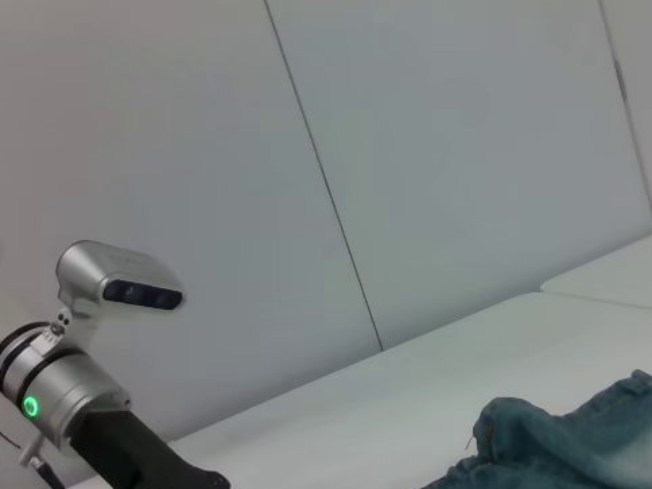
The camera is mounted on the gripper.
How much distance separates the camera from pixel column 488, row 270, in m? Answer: 0.965
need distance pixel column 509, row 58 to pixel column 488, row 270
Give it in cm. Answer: 24.8
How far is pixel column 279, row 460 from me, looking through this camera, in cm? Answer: 70.0
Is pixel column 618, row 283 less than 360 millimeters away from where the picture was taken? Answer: no
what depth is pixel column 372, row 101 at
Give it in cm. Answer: 91.7
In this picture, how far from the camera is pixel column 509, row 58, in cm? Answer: 94.9
